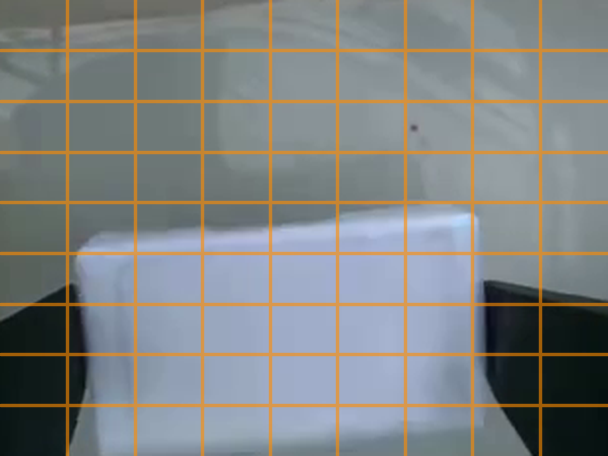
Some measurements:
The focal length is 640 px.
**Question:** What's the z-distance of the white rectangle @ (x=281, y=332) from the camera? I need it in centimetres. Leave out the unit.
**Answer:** 10.1

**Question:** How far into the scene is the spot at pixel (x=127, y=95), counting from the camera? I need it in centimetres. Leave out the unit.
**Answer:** 14.1

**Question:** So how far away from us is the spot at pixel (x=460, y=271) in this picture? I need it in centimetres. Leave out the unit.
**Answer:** 10.4

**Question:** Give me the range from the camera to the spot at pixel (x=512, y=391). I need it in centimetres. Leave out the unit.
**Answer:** 10.0

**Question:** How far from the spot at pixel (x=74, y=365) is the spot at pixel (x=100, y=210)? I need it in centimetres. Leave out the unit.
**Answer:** 5.7

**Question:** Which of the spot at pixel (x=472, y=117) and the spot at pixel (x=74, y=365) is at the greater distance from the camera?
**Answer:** spot at pixel (x=472, y=117)

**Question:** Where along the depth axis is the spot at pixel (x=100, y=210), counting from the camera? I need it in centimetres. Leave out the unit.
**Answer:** 14.4

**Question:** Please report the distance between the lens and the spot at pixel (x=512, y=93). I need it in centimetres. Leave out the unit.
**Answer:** 15.9

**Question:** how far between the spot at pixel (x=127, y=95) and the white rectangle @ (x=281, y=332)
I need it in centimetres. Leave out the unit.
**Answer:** 7.1

